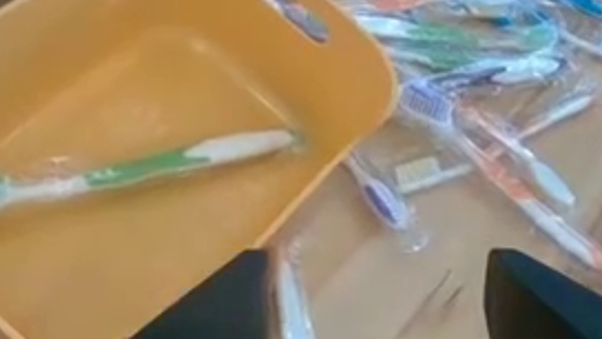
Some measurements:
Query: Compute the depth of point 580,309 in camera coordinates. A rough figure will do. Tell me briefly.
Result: Looks like 82 millimetres.
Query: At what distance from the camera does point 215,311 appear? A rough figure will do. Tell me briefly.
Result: The camera is 82 millimetres from point 215,311.
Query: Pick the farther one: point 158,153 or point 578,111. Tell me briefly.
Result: My answer is point 578,111.
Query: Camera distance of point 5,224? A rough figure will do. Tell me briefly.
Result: The depth is 329 millimetres.
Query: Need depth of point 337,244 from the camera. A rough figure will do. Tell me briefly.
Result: 377 millimetres or so.
